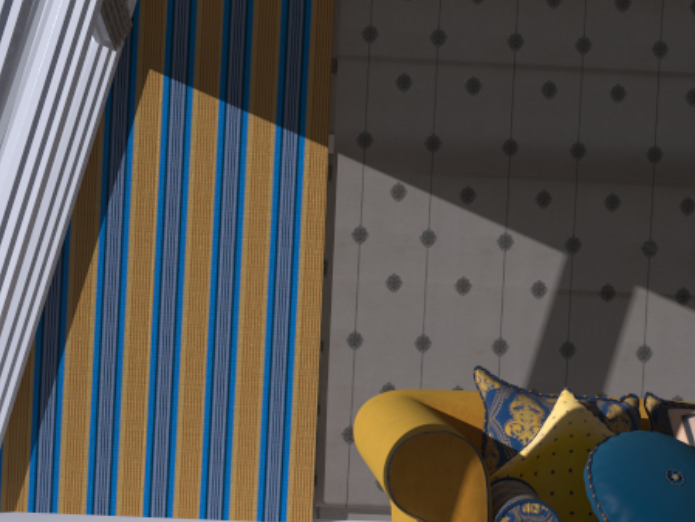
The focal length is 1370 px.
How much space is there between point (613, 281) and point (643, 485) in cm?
219

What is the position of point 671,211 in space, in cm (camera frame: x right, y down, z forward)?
(146, -23, 638)

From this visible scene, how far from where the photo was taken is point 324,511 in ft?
20.7

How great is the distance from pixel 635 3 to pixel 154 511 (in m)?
3.15

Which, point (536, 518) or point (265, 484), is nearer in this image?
point (536, 518)

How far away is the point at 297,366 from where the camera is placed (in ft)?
20.2

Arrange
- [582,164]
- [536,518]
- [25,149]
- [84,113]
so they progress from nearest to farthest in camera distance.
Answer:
[536,518], [25,149], [84,113], [582,164]

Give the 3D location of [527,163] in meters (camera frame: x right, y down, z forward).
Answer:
(0.80, -0.44, 6.29)

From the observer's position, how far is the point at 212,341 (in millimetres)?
6108

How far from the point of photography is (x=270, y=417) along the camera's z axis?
6.15m

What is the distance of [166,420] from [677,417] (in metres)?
2.37

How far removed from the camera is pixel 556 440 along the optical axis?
14.8ft

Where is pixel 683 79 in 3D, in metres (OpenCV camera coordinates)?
(1.51, -0.82, 6.37)

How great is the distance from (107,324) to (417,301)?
1395 millimetres

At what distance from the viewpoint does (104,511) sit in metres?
6.07

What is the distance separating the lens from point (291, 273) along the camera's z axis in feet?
20.2

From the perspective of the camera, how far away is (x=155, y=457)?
20.0 ft

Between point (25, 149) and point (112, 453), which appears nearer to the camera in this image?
point (25, 149)

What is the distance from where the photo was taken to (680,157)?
6379mm

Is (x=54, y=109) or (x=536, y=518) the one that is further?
(x=54, y=109)

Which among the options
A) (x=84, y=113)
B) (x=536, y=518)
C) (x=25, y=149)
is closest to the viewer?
(x=536, y=518)

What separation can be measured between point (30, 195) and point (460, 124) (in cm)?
238

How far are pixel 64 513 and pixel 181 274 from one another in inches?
46.7
